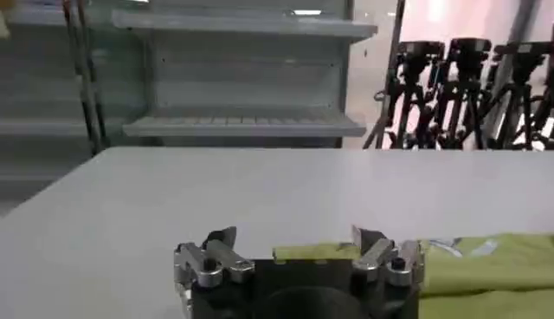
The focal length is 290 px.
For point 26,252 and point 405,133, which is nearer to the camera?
point 26,252

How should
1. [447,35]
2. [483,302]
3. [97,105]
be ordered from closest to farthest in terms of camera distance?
[483,302]
[97,105]
[447,35]

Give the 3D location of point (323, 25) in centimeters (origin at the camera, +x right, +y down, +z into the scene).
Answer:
(15.5, -46.8, 97.0)

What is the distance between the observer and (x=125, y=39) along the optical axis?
1.058 meters

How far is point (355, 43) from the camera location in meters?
1.152

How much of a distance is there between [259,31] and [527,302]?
3.108ft

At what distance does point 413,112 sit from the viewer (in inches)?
47.99

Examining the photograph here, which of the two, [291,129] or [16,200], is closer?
[291,129]

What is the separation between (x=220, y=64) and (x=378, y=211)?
3.706 feet

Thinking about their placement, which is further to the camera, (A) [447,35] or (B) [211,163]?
(A) [447,35]

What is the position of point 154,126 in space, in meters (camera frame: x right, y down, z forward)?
(-0.448, -0.131, 1.035)

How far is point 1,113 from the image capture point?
1.096 metres

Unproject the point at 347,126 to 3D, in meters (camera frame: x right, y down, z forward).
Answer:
(0.272, -0.141, 1.116)

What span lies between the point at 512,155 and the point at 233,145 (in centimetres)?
105.7

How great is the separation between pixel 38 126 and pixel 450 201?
1.222m

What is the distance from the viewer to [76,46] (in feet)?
2.697

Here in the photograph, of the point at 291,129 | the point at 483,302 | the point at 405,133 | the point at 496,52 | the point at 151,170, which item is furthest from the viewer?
the point at 496,52

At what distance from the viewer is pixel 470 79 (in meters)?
1.266

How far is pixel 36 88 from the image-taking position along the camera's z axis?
1295mm

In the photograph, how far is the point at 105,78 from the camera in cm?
92.4

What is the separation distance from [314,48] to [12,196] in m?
1.504

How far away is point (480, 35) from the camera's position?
1.616 metres

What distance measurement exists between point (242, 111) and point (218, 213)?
3.144 feet
